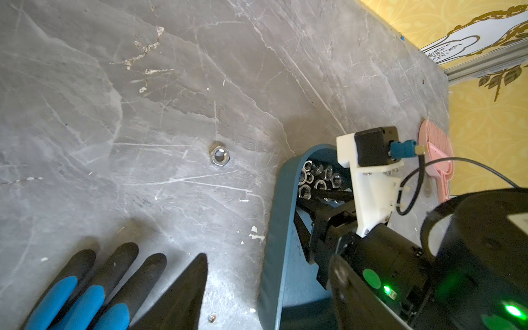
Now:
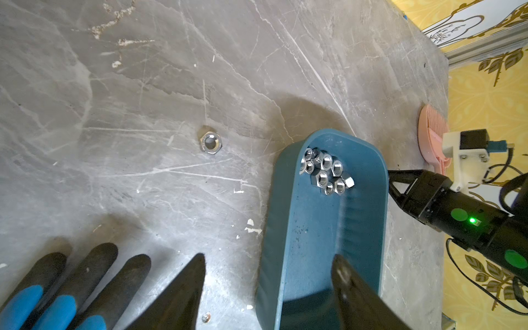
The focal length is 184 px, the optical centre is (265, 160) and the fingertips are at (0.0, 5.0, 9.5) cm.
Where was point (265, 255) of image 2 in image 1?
[268, 261]
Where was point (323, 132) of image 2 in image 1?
[321, 147]
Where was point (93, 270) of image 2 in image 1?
[119, 265]
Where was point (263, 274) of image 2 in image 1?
[265, 278]
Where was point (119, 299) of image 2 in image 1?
[140, 290]
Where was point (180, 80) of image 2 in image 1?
[195, 101]
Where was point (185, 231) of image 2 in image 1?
[195, 235]
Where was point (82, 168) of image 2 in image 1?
[111, 178]
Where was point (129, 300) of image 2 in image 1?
[148, 293]
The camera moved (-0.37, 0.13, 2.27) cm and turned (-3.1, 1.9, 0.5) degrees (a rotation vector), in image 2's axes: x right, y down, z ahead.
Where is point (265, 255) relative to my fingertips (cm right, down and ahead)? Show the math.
Match in image 1: (268, 261)
Lens distortion: small
With the camera's turn undone = (268, 261) rotated by (3.1, -1.9, -0.5) degrees = (263, 248)
Disparity in y = 248 − 255 = -7 px, too small to triangulate
Depth by eye ≈ 21.7 cm
Right of the camera ≈ 0.1 cm
Down from the camera ≈ 10.6 cm
From the fingertips = (right, down, depth) − fingertips = (0.1, 10.6, 21.7) − (0.0, 5.0, 9.5) = (0.1, 5.6, 12.2) cm
Is that point where the fingertips would close? no
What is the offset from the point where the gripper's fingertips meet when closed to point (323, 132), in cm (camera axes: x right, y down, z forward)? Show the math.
Match in image 1: (321, 147)
Lens distortion: small
With the camera's turn undone = (321, 147) rotated by (3.1, -1.9, -0.5) degrees = (315, 137)
Disparity in x = 315 − 323 = -8 px, too small to triangulate
Depth by eye ≈ 19.7 cm
Right of the camera ≈ 6.2 cm
Down from the camera ≈ -2.8 cm
From the fingertips = (right, down, depth) − fingertips = (6.2, -2.8, 19.7) − (0.0, 5.0, 9.5) = (6.2, -7.8, 10.2) cm
Is that point where the fingertips would close? no
